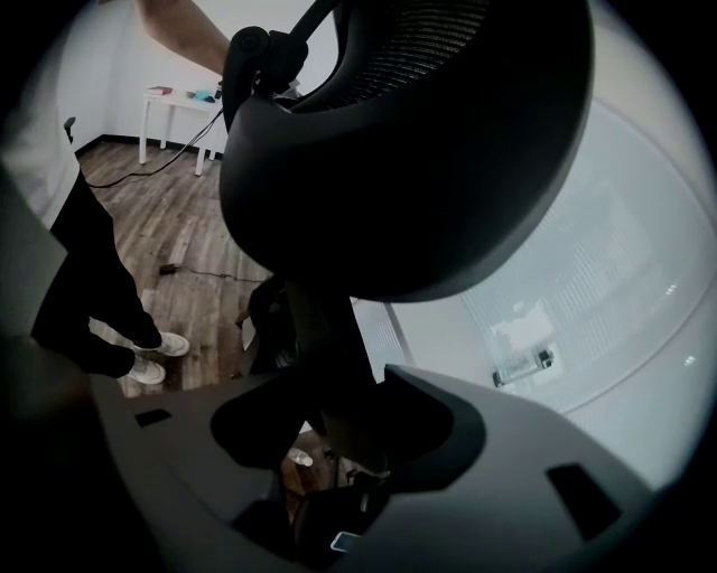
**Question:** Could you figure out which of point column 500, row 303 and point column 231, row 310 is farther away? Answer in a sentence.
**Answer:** Measured from the camera, the farther of point column 500, row 303 and point column 231, row 310 is point column 231, row 310.

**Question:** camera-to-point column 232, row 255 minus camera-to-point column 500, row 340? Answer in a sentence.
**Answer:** The depth of point column 232, row 255 minus the depth of point column 500, row 340 comes out to 55.1 centimetres.

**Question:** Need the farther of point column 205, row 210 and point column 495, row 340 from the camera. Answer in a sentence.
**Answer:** Of point column 205, row 210 and point column 495, row 340, the one sitting further away is point column 205, row 210.

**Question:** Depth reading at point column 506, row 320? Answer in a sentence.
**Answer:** Along the camera's viewing axis, point column 506, row 320 is 58.7 centimetres out.

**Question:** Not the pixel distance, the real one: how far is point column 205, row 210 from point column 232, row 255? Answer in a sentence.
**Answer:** The actual distance between point column 205, row 210 and point column 232, row 255 is close to 58.6 centimetres.

